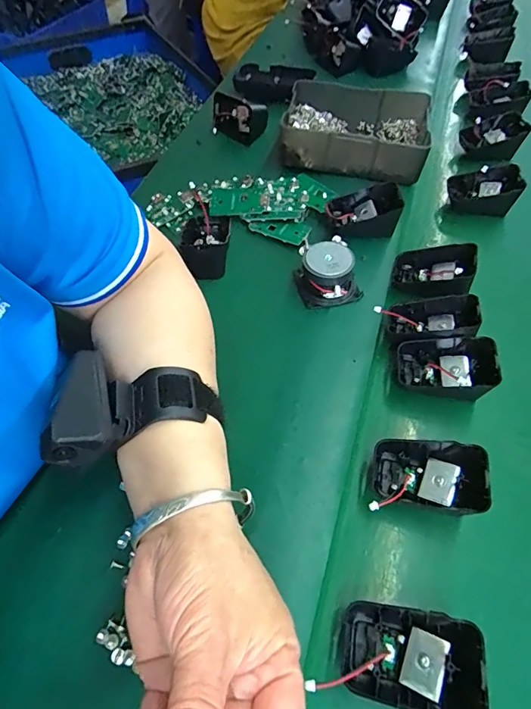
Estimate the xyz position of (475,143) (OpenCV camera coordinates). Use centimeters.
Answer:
(24.9, -25.0, 50.3)

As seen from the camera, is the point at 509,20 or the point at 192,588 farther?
the point at 509,20

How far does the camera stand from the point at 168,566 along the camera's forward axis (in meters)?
0.184

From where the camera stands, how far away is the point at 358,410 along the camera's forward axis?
32.2 cm

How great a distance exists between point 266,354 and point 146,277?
0.118m

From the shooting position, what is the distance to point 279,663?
6.90 inches

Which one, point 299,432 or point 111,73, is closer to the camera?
point 299,432

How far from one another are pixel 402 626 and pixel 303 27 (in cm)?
81.4

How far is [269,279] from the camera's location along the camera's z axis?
40.0 centimetres

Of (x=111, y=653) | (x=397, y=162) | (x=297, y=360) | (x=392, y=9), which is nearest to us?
(x=111, y=653)

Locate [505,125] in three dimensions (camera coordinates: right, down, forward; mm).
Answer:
(280, -267, 494)

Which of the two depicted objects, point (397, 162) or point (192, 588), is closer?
point (192, 588)

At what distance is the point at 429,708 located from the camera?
0.211 m

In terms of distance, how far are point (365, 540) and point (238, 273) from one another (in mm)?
254

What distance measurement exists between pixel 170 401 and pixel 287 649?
130mm

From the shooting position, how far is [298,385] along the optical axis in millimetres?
333

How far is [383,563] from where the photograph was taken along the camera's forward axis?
0.883ft

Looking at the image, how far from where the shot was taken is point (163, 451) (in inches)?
8.81

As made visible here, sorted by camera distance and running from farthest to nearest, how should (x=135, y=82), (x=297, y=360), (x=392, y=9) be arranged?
(x=135, y=82) > (x=392, y=9) > (x=297, y=360)

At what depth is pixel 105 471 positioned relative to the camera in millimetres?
295

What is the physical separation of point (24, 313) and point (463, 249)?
0.354 meters

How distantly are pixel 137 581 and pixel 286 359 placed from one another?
19.8cm

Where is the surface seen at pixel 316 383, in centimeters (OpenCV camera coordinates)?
(4.0, 2.3, 33.4)
